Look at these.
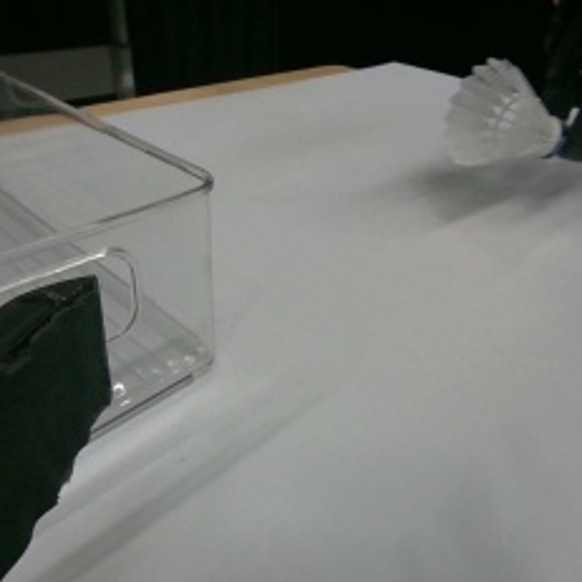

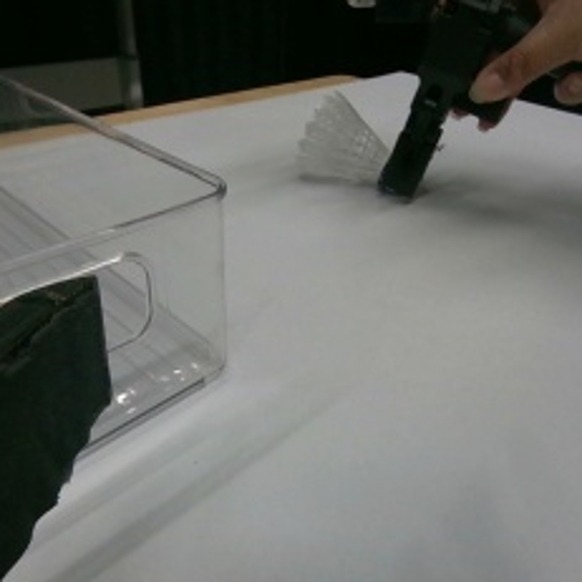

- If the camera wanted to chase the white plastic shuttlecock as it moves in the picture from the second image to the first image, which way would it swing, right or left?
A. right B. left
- A. right
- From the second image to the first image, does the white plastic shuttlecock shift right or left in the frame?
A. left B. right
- B. right
